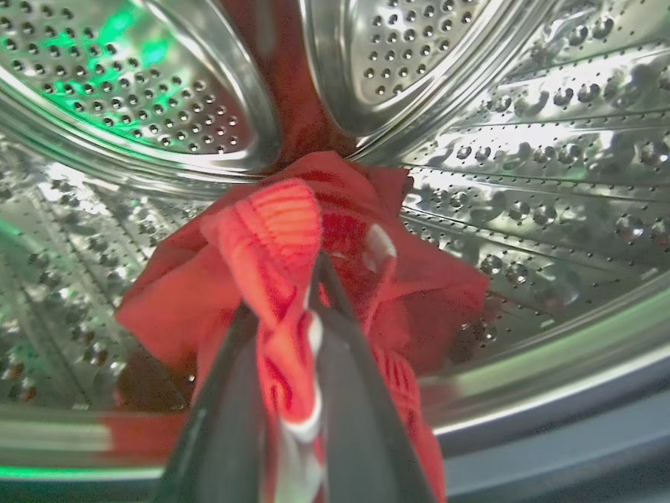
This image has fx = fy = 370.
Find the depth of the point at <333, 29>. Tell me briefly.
From the lens, the point at <333, 29> is about 29.9 centimeters away.
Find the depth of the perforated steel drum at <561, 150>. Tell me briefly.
From the lens, the perforated steel drum at <561, 150> is about 27.0 centimeters away.
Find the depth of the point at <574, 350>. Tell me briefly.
From the lens, the point at <574, 350> is about 14.6 centimeters away.
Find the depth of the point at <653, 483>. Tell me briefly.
From the lens, the point at <653, 483> is about 10.9 centimeters away.
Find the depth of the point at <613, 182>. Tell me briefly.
From the lens, the point at <613, 182> is about 24.0 centimeters away.
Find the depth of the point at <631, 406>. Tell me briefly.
From the lens, the point at <631, 406> is about 12.1 centimeters away.
